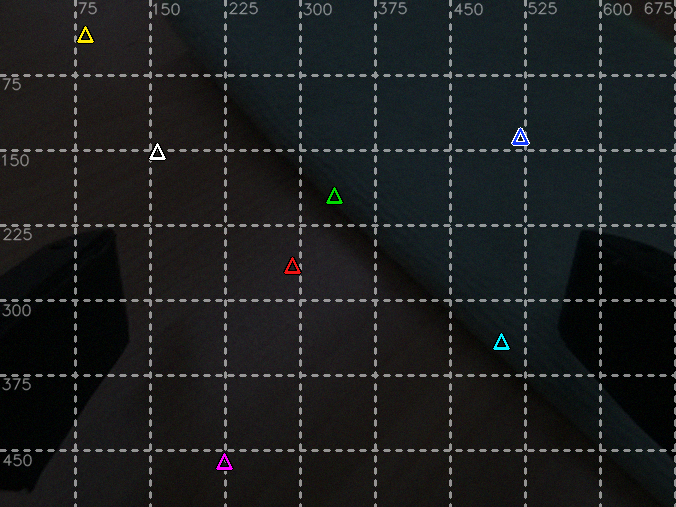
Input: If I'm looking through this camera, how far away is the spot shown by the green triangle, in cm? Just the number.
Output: 12.9
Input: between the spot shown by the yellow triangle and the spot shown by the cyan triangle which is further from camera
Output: spot shown by the yellow triangle
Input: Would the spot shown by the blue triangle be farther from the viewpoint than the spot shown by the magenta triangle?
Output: Yes.
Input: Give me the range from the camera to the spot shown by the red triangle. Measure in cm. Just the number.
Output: 12.5
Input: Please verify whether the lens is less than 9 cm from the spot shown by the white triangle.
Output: No.
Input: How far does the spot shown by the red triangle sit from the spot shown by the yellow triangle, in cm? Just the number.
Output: 11.3
